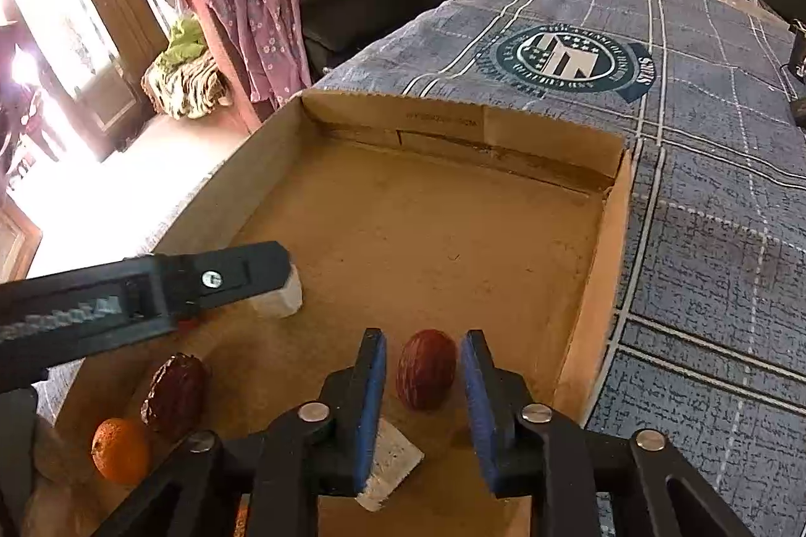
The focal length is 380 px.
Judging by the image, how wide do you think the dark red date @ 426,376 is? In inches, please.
0.9 in
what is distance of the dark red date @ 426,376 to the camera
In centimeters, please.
13.1 cm
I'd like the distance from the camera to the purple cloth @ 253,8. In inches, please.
40.2 in
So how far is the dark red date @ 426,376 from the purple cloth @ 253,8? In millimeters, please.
1354 mm
